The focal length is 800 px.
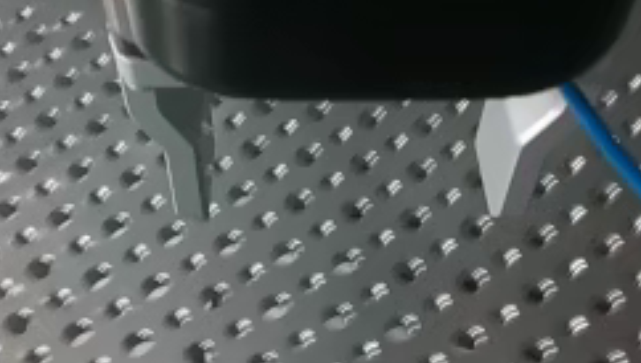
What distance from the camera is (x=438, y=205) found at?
270 mm

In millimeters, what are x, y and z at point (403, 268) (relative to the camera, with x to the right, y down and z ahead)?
(27, 28, 258)

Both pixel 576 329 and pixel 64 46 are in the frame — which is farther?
pixel 64 46

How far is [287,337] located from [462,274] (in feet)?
0.192

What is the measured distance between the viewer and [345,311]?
0.249 meters

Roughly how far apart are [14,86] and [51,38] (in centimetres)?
2.7

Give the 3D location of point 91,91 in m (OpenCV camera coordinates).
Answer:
(-0.087, -0.034, 0.303)

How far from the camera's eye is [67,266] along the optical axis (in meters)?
0.263

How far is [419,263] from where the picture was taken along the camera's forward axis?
0.847 ft

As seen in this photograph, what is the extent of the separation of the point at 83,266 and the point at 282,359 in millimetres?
74

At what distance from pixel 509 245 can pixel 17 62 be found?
7.84 inches

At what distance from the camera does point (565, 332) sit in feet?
0.800

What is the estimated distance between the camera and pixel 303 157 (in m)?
0.283

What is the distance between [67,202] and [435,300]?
0.424ft

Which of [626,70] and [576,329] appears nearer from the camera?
[576,329]

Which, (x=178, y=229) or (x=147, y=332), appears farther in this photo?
(x=178, y=229)

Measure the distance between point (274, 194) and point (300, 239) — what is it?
20 mm

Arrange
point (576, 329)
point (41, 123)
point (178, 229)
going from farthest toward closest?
point (41, 123) > point (178, 229) > point (576, 329)

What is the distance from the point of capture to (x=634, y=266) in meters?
0.255

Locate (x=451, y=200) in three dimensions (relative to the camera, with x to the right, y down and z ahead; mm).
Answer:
(44, 6, 273)

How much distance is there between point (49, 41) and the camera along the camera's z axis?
0.318 meters

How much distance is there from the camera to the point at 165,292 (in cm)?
25.5

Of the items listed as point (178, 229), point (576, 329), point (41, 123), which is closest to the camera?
point (576, 329)
